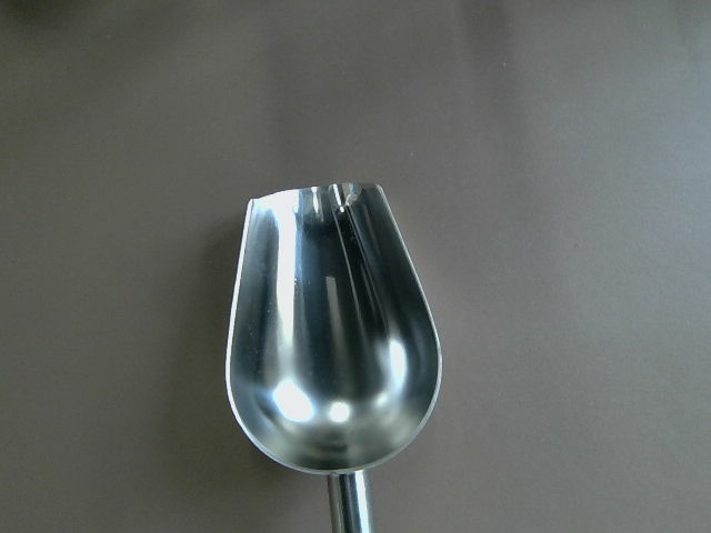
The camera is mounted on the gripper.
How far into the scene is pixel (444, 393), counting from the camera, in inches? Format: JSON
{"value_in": 10.5}

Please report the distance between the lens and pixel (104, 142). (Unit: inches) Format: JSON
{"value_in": 11.6}

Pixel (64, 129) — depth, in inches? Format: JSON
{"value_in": 11.7}

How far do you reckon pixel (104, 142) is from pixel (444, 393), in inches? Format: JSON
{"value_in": 9.3}

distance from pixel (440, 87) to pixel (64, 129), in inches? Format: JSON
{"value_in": 8.6}

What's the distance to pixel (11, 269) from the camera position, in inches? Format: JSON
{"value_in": 11.2}

